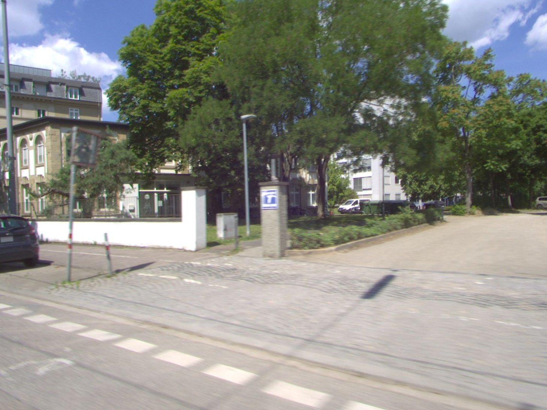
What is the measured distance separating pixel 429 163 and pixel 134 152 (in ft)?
59.5

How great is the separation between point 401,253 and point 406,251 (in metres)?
0.54

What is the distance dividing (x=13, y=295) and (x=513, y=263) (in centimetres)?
1053

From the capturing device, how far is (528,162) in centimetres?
3649

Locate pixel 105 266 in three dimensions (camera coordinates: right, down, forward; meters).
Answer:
(-4.25, 1.50, 9.45)

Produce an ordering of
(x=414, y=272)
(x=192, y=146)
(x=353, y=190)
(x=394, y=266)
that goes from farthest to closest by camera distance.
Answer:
(x=353, y=190), (x=192, y=146), (x=394, y=266), (x=414, y=272)

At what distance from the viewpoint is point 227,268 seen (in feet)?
28.4

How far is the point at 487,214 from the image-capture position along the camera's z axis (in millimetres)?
33221

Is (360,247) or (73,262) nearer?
(73,262)

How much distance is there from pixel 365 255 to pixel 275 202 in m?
2.80

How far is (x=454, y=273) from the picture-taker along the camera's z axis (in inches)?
294

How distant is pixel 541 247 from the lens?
1157 cm

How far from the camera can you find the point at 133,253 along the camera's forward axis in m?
11.6

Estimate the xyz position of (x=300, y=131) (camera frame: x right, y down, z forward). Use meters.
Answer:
(1.16, -3.00, 15.76)

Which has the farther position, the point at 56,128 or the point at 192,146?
the point at 56,128

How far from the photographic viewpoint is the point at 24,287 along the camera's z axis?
7.59m

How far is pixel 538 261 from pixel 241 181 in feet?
47.0

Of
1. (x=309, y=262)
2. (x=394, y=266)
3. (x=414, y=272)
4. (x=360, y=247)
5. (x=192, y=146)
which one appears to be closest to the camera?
(x=414, y=272)

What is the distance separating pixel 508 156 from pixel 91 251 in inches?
1373

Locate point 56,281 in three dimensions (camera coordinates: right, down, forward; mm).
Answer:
(-4486, 1519, 7752)

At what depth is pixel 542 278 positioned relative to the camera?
6695 millimetres

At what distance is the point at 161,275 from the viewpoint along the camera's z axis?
8064mm

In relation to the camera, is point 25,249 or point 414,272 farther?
point 25,249
